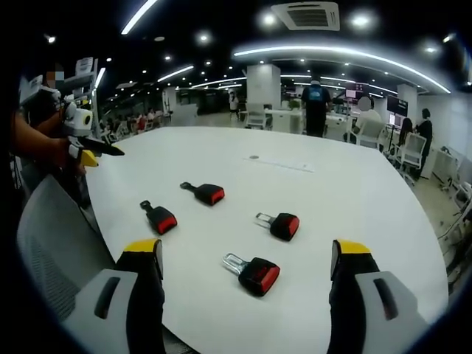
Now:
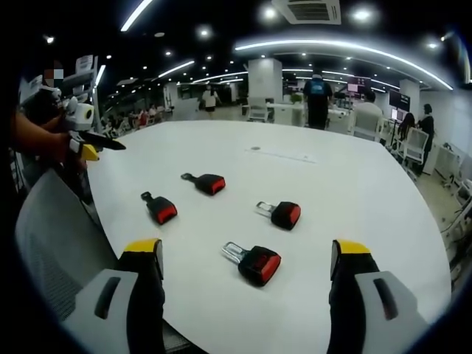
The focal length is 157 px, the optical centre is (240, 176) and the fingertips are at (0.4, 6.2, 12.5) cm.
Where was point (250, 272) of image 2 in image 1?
[250, 283]
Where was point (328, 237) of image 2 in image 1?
[326, 246]
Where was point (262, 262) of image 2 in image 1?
[262, 274]
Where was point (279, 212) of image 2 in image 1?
[278, 223]
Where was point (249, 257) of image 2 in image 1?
[249, 269]
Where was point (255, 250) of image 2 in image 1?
[255, 261]
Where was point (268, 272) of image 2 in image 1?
[268, 283]
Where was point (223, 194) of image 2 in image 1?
[223, 204]
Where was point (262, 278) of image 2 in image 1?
[262, 289]
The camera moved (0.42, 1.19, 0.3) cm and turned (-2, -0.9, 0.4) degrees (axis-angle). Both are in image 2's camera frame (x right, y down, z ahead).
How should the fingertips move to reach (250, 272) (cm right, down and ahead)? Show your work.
Same point in image 1: (250, 283)
Lens distortion: too large to triangulate
Estimated depth: about 17.8 cm
Right of the camera: about 1.4 cm
Down from the camera: about 12.7 cm
From the fingertips = (right, down, depth) - fingertips = (1.4, 12.7, 17.8) - (0.4, 6.2, 12.5) = (1.0, 6.5, 5.3) cm
Between the fingers? no
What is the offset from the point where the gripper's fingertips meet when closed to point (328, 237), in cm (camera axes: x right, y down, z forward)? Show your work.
Same point in image 1: (326, 246)
Lens distortion: too large to triangulate
Estimated depth: about 24.1 cm
Right of the camera: about 16.3 cm
Down from the camera: about 11.3 cm
From the fingertips = (right, down, depth) - fingertips = (16.3, 11.3, 24.1) - (0.4, 6.2, 12.5) = (15.9, 5.1, 11.6) cm
Between the fingers? no
